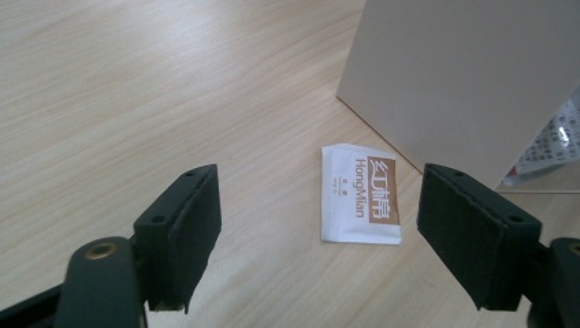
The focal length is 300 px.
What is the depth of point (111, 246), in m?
0.065
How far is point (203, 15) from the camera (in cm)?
25.9
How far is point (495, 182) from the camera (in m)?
0.160
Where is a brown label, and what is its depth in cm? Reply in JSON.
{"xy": [383, 213], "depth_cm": 18.0}
